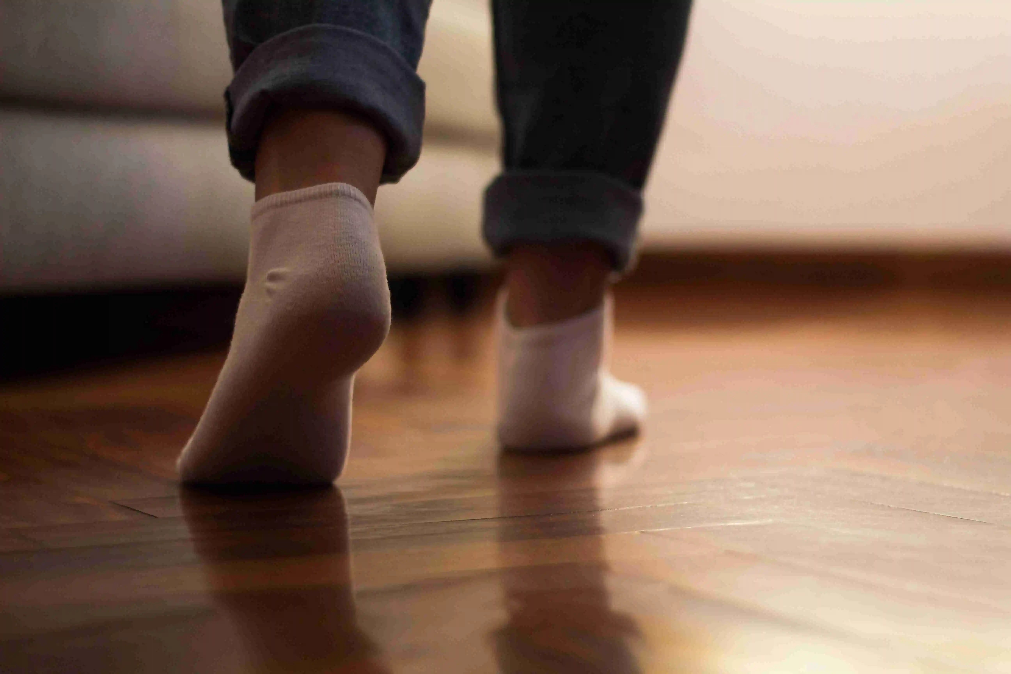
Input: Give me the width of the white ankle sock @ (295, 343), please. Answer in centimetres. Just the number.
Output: 7.6
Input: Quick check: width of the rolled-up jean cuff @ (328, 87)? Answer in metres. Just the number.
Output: 0.112
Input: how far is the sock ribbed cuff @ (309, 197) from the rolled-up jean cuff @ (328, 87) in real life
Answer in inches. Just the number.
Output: 2.5
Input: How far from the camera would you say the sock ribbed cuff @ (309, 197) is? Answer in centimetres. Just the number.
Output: 93.5
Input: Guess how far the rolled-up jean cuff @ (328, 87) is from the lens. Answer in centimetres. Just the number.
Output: 92.6
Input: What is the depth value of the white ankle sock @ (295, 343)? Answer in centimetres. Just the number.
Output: 92.2
